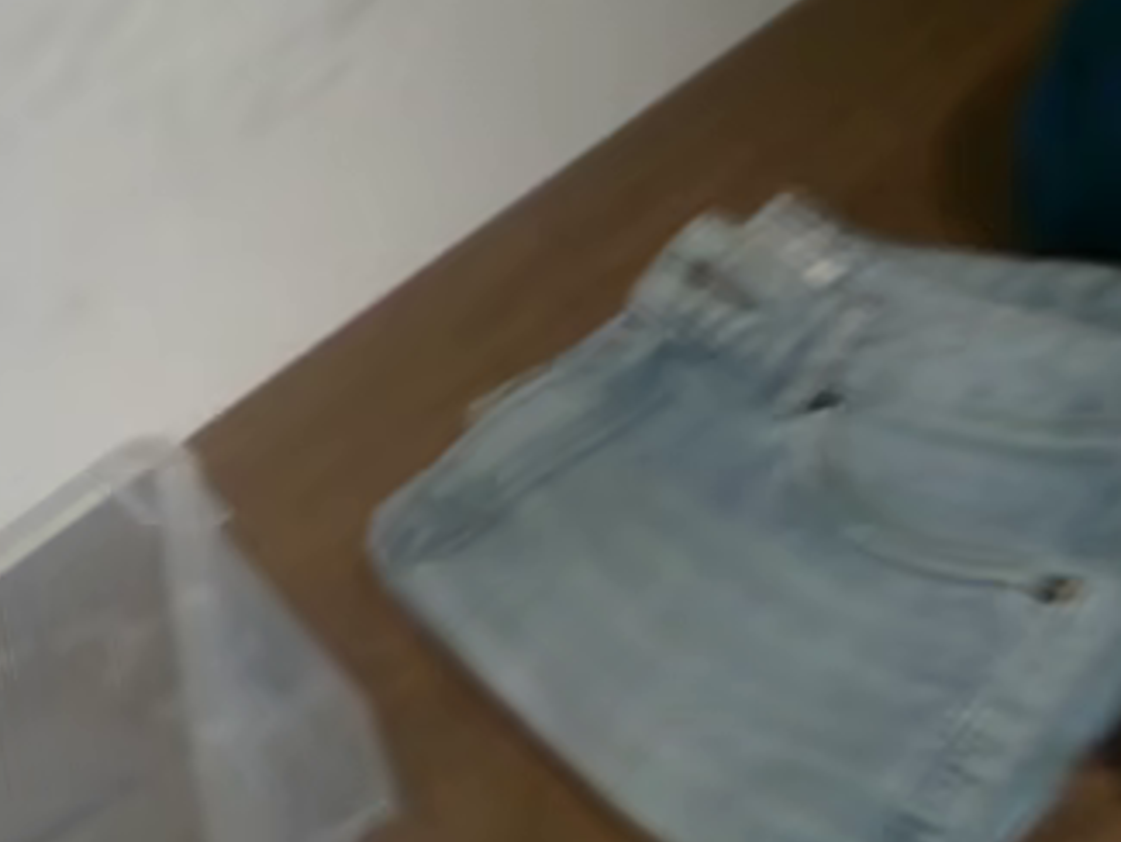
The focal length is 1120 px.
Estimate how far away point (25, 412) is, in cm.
58.9
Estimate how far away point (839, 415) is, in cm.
36.8
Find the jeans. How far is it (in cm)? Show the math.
Pixel: (791, 550)
Opposite edges: (608, 325), (1109, 726)
Apparent size = √((1109 − 608)² + (726 − 325)²) = 642 px
Real size ≈ 21.3 cm
Distance = focal length × real size ÷ apparent size = 1120 × 21.3 ÷ 642 = 37.2 cm
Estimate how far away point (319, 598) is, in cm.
49.3
